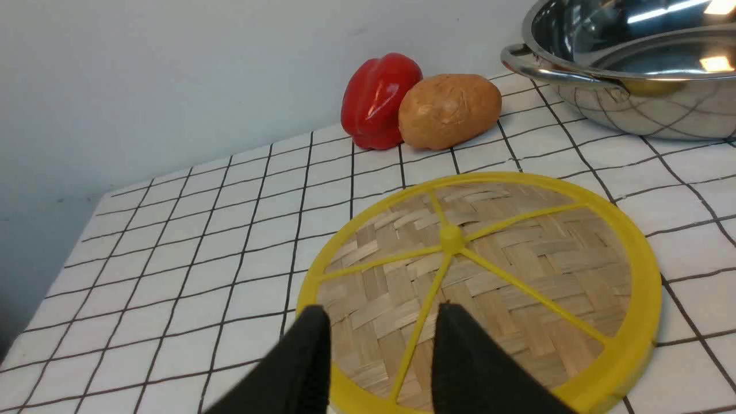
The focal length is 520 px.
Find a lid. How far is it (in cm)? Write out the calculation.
Pixel: (477, 276)
Endpoints: (299, 292), (661, 292)
Size in pixels = 661 - 299 = 362 px
True size ≈ 21.7 cm
Distance from the camera = focal length · true size / size in pixels = 520 · 21.7 / 362 = 31.2 cm
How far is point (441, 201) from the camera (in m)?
0.38
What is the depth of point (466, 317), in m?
0.11
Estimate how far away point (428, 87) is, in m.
0.45
